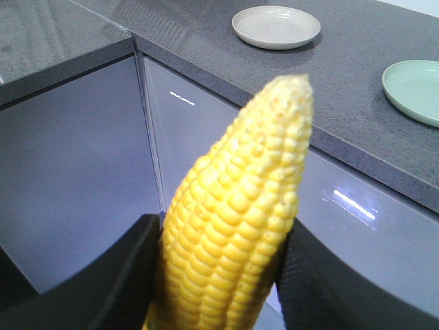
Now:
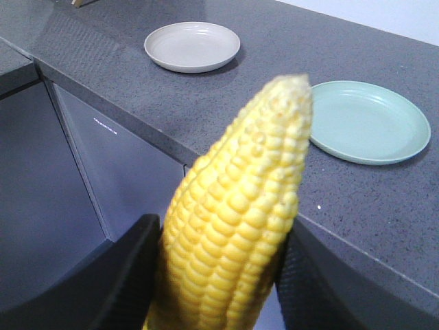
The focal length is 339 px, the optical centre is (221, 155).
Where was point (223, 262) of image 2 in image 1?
moved
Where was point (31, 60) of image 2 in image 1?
[129, 34]
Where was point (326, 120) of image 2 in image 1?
[409, 93]
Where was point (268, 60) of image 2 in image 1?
[346, 41]
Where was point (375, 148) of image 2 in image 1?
out of view
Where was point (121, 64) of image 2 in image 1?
[210, 41]
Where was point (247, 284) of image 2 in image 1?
moved
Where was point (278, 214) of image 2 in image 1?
moved
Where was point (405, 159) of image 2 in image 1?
out of view
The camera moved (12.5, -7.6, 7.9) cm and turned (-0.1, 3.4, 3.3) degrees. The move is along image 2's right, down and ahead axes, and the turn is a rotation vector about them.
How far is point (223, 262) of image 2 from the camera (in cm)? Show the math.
Same point in image 1: it moved, so can't triangulate
Depth: about 9.3 cm
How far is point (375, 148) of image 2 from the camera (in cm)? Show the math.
Same point in image 1: out of view, so can't triangulate
Depth: about 54.0 cm
